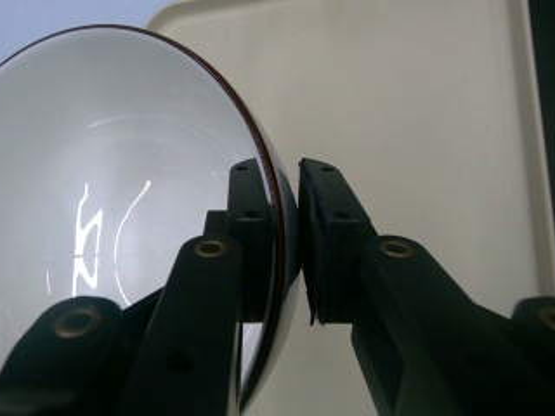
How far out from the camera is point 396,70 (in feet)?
0.849

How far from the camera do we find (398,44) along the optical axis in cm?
26.1

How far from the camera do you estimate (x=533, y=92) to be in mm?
239

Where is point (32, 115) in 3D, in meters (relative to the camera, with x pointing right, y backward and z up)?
(-0.096, -0.141, 0.036)

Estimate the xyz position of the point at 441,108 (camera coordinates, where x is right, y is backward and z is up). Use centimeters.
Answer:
(10.6, -25.0, 6.5)

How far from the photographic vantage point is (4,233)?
15.1cm

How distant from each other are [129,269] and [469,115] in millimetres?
222

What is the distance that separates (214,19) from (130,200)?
197mm

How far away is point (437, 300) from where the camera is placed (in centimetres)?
6.3

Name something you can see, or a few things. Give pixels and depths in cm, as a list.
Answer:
- bowl (78, 215): 16.1 cm

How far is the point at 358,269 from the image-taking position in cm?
8.4

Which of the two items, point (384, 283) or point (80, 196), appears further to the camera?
point (80, 196)

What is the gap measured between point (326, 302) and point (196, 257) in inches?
1.26

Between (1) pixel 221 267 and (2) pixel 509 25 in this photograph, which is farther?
(2) pixel 509 25

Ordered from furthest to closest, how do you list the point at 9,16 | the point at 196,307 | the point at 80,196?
the point at 9,16 > the point at 80,196 > the point at 196,307

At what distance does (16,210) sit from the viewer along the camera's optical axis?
153mm

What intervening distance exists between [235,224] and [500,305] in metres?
0.209

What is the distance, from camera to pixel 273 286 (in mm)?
85
